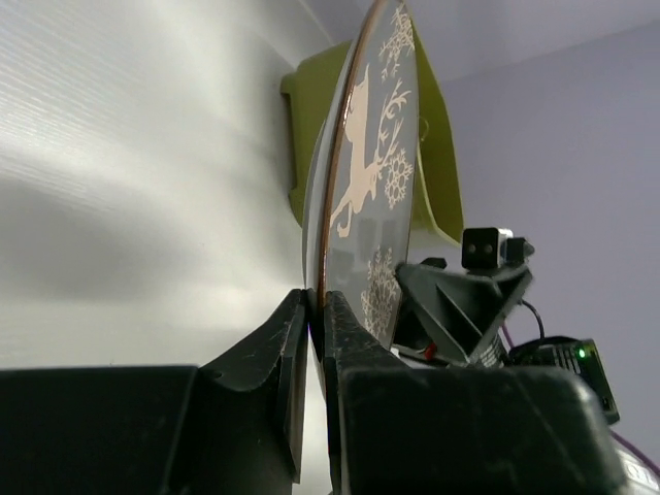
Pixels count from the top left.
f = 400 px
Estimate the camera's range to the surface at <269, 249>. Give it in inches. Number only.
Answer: 17.3
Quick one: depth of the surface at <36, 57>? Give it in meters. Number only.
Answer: 0.235
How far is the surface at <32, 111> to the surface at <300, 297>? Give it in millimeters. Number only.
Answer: 211
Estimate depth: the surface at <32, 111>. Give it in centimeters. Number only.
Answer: 22.9
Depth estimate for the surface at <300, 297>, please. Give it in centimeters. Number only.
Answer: 13.2
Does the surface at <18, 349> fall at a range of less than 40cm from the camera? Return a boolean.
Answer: True
